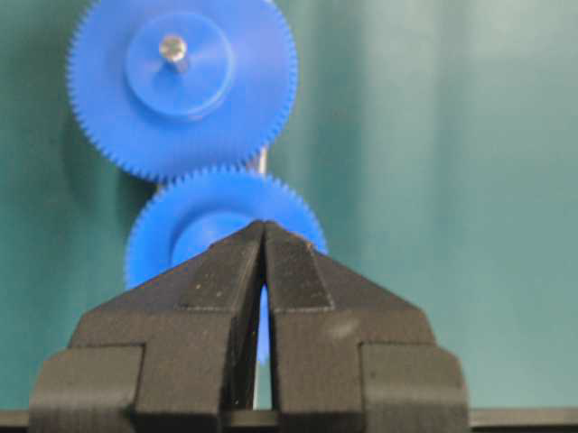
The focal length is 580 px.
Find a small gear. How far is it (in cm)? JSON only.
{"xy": [183, 85], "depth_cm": 27.4}
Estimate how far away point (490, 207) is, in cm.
33.6
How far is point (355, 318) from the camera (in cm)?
9.4
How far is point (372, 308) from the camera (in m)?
0.097
